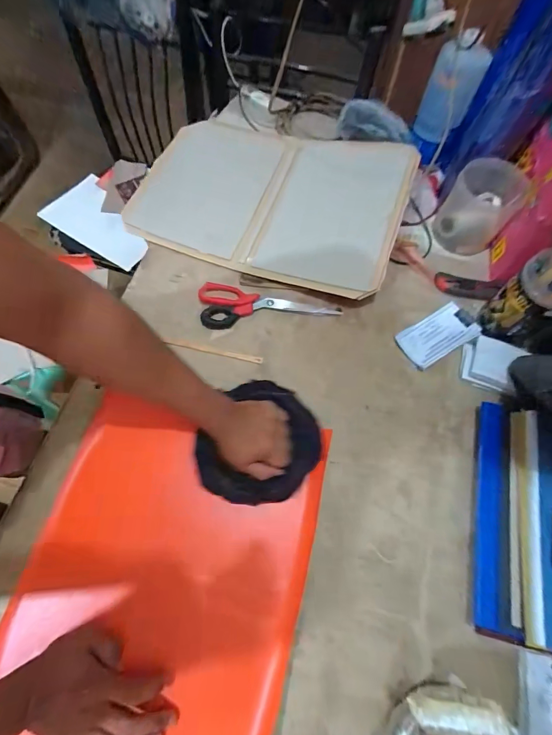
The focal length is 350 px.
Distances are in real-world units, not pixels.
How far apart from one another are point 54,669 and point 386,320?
612 millimetres

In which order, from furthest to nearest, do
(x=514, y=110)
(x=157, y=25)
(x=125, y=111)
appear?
(x=125, y=111) → (x=157, y=25) → (x=514, y=110)

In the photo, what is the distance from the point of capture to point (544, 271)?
0.494m

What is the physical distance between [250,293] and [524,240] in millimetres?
458

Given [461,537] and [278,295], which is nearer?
[461,537]

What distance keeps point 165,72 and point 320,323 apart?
34.47 inches

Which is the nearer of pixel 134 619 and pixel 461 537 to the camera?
pixel 134 619

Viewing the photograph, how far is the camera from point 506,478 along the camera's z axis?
481 millimetres

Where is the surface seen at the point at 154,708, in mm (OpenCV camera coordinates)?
(-129, 365, 376)

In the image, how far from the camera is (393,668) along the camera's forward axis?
0.415m

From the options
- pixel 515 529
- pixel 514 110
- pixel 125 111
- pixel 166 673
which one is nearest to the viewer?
pixel 166 673

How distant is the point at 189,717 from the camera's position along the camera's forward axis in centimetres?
38.9

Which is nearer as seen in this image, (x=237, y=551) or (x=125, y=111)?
(x=237, y=551)

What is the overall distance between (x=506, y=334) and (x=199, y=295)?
496mm

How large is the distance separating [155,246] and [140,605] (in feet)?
1.800

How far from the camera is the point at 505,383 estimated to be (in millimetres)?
523

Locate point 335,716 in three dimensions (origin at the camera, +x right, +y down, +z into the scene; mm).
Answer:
(67, 393, 395)

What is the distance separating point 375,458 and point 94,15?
4.012ft

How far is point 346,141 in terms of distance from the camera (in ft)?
2.237

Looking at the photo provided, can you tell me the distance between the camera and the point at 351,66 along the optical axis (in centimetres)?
73.9

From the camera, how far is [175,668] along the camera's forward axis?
0.399m

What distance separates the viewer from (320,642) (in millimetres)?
421

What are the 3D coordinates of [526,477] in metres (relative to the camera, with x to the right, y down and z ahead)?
(0.334, 0.147, 0.469)
